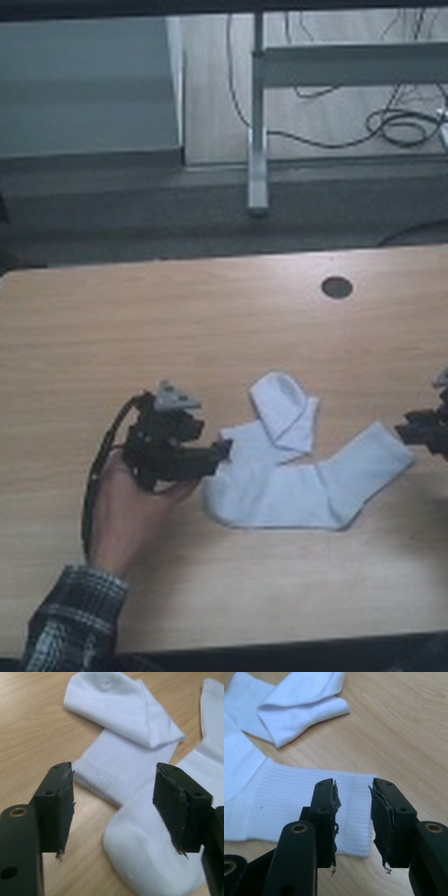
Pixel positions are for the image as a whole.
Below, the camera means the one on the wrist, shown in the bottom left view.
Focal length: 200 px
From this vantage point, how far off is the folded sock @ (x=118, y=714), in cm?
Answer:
approximately 19.8 cm
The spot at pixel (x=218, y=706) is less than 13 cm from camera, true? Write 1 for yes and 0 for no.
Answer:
0
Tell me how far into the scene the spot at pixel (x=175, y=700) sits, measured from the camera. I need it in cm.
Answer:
approximately 24.1 cm
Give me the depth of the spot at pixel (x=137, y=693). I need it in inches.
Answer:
approximately 8.4 in
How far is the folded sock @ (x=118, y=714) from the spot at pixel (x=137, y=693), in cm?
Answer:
approximately 3.8 cm
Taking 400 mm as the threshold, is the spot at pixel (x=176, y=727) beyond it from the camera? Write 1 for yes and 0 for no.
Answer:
0
